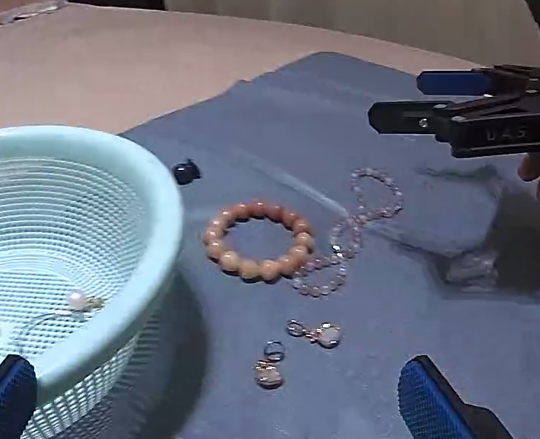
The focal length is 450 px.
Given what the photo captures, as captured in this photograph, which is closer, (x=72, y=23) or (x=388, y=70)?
(x=388, y=70)

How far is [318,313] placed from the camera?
242 millimetres

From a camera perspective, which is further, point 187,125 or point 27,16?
point 27,16

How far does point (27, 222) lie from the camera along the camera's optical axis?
0.246 m

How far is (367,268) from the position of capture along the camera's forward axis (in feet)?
0.897

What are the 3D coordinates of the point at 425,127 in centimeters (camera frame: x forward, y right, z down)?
(22.5, 8.3, -4.8)

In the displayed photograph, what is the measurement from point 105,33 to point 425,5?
0.823 metres

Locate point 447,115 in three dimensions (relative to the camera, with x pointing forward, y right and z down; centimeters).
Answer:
(21.0, 9.0, -5.2)

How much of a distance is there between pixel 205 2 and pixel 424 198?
4.871ft

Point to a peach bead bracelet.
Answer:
[261, 241]

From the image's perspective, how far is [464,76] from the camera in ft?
0.966

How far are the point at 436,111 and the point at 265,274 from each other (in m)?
0.131

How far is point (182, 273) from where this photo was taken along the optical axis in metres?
0.260

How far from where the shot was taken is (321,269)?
27.2cm

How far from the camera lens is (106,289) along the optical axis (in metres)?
0.228

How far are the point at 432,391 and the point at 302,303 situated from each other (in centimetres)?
15.7

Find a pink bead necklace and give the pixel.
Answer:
[356,227]

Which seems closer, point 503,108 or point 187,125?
point 503,108

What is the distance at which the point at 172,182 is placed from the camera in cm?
19.5
